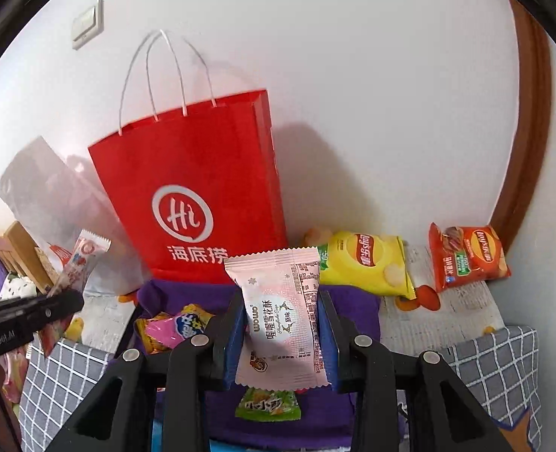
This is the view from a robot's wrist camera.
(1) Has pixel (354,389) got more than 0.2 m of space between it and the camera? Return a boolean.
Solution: False
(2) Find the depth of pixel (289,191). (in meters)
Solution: 0.369 m.
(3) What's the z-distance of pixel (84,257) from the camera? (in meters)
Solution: 0.142 m.
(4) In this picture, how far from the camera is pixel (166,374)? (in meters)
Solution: 0.061 m.
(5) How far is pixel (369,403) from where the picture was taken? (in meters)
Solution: 0.045 m.
